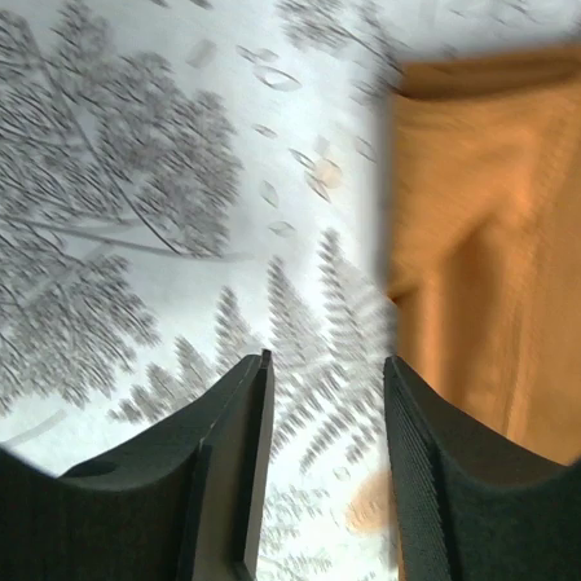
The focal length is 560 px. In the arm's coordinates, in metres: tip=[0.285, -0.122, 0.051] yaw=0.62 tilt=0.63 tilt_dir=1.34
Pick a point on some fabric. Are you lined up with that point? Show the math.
Fabric: at (568, 148)
Where the gripper would land if it went straight down: (268, 301)
Error right in the image ≈ 0.113 m
Error up in the image ≈ 0.040 m
Image right, in the arm's axes = (cos(yaw), sin(yaw)) = (cos(0.62), sin(0.62)) = (0.814, 0.581)
Image up, in the arm's axes = (-sin(yaw), cos(yaw)) = (-0.581, 0.814)
Move = error right × image right + error up × image up = 0.113 × (0.814, 0.581) + 0.040 × (-0.581, 0.814) = (0.069, 0.098) m
Target = tip + move = (0.285, -0.122) + (0.069, 0.098) = (0.354, -0.024) m
Distance to move = √(0.069² + 0.098²) = 0.120 m
Lined up (within 0.02 m)? 0.120 ≥ 0.02, so no
